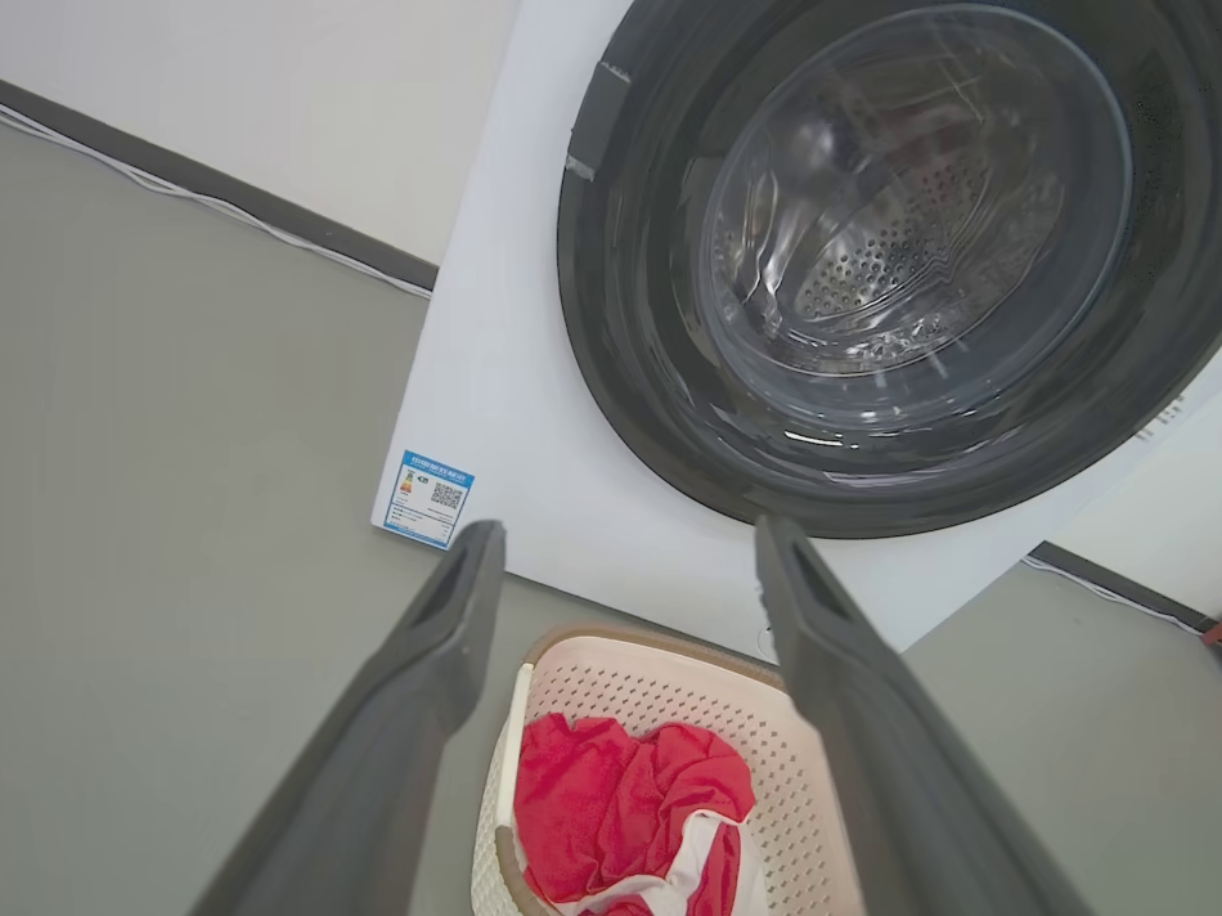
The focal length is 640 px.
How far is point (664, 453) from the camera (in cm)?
55.0
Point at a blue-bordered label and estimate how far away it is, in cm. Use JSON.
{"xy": [431, 484], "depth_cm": 62.3}
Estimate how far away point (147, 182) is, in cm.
96.4
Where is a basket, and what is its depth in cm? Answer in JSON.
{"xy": [648, 679], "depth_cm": 56.8}
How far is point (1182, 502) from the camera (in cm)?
111.9
